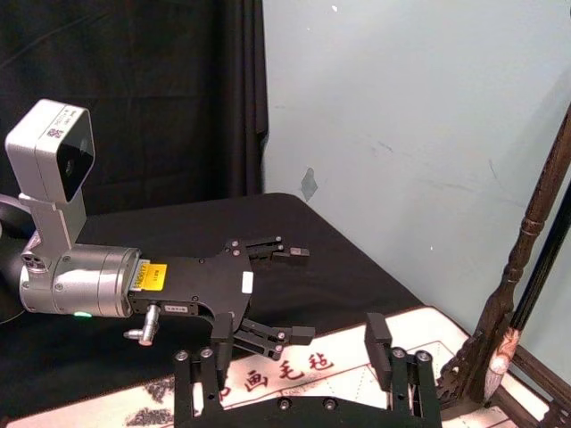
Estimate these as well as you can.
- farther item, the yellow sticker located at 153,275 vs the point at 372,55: the point at 372,55
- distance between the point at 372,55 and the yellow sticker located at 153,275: 44.9 centimetres
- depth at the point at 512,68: 34.9 centimetres
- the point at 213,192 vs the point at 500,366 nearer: the point at 500,366
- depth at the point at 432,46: 43.0 centimetres
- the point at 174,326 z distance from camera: 43.0 centimetres
